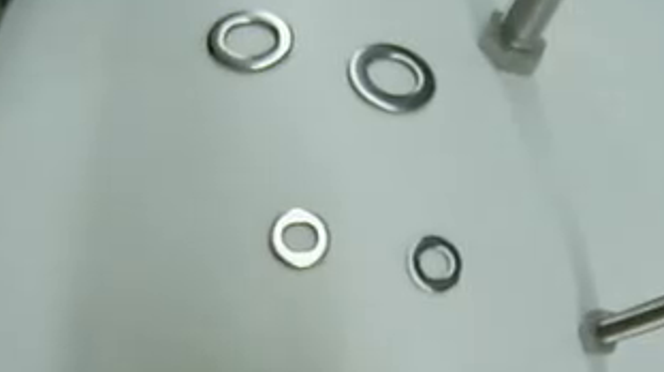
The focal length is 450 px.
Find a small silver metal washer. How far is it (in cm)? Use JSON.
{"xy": [295, 257], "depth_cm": 14.1}
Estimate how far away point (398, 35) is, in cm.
17.8
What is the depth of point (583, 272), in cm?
13.9
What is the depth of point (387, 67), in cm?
17.0
